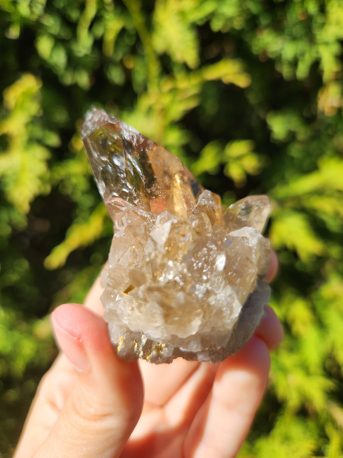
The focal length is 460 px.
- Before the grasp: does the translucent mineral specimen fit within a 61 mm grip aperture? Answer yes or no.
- yes
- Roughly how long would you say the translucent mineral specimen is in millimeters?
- approximately 66 mm
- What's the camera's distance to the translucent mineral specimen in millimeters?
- approximately 104 mm
